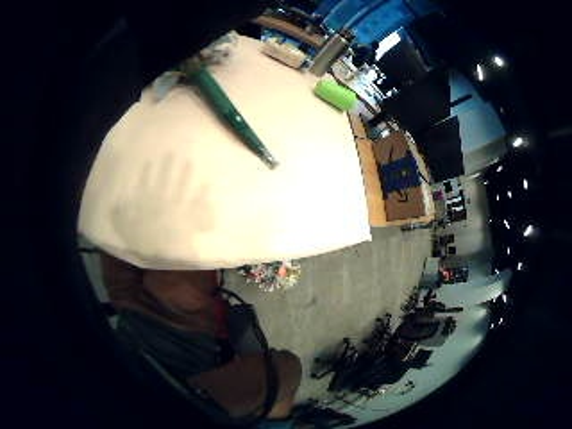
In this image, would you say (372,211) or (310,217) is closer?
(310,217)

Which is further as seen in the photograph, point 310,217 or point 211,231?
point 310,217

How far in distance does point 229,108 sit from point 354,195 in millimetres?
327

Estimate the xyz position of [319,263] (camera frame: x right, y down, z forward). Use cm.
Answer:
(24.1, 54.5, 101.8)

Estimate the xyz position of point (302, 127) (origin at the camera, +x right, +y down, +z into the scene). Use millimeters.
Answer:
(30, -145, 276)

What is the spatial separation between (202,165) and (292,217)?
0.164m

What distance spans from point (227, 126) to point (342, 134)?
287 millimetres

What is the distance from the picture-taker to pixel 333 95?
30.5cm

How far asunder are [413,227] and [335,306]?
5.334 feet

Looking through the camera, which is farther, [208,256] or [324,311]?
[324,311]

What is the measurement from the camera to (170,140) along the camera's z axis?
153 mm

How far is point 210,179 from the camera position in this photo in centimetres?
18.0

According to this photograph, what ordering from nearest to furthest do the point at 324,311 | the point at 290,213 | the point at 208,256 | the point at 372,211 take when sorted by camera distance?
the point at 208,256 < the point at 290,213 < the point at 372,211 < the point at 324,311

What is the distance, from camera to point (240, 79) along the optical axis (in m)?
0.219

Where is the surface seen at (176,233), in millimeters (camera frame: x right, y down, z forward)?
(-151, 51, 148)

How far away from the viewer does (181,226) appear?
15.3cm

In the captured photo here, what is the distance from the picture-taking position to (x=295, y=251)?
0.228m

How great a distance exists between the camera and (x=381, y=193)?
0.464 m

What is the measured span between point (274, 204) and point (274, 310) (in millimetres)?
1058

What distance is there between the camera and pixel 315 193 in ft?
0.877

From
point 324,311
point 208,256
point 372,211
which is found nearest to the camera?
point 208,256

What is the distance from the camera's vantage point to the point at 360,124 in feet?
1.515

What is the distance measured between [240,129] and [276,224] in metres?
0.160
